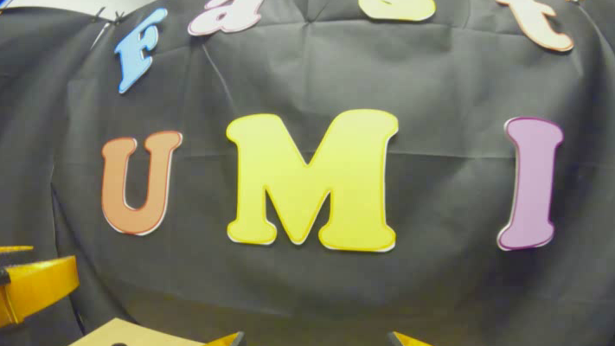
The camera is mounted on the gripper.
How far away from the viewer does the spot at column 298, row 15 sit? [centimetres] Digits only. Answer: 57.4
What's the distance between the spot at column 244, row 157 and the spot at column 340, row 228? [centimetres] Digits only. Answer: 25.1
How far does the spot at column 244, row 157 lie from the point of view of this shot? [centimetres] Digits only. Answer: 55.8
